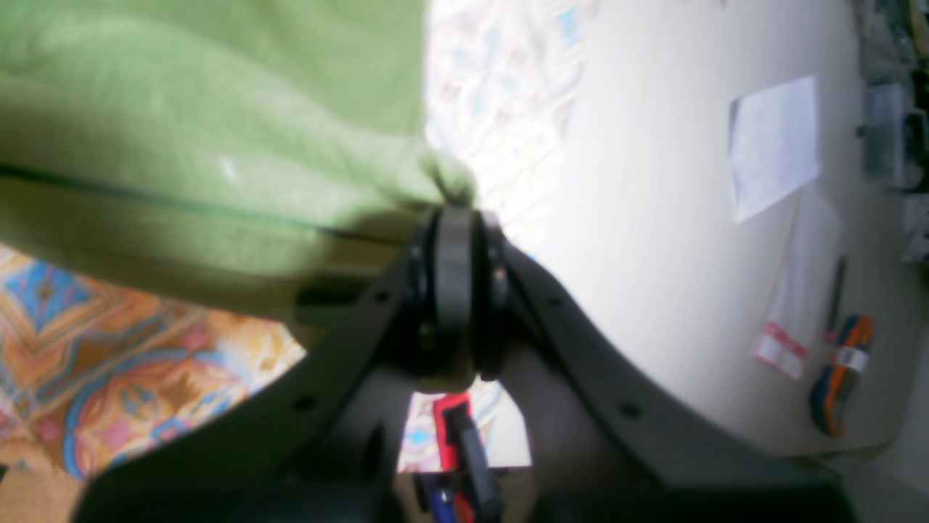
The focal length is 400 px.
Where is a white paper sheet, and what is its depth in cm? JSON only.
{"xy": [775, 115], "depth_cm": 49.7}
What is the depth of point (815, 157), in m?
0.58
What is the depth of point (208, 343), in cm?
20.5
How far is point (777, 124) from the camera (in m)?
0.51
